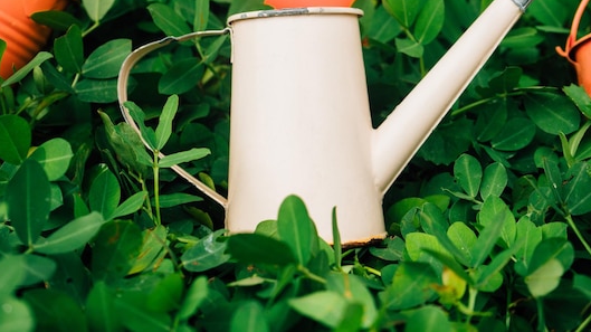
1. Before I go further, how long is the green leaf located at 28,201?
Around 3 centimeters.
2. closer one? the watering can handle located at 129,116 / the green leaf located at 28,201
The green leaf.
3. What distance is the white watering can located at 325,114 from the camera at?
Around 50 centimeters.
